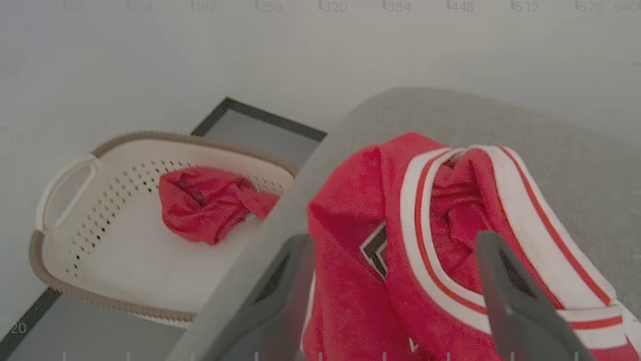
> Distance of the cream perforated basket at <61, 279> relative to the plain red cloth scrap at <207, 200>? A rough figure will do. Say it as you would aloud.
Seven inches
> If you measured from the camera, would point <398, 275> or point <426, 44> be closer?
Point <398, 275>
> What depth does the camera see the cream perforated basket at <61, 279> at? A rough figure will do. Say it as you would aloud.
Twenty-one inches
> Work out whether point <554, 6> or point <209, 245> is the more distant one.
Point <209, 245>
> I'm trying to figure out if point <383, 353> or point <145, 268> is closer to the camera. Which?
Point <383, 353>
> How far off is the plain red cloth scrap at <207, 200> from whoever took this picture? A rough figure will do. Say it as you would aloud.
Twenty-four inches
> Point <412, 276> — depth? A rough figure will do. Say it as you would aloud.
Eight inches
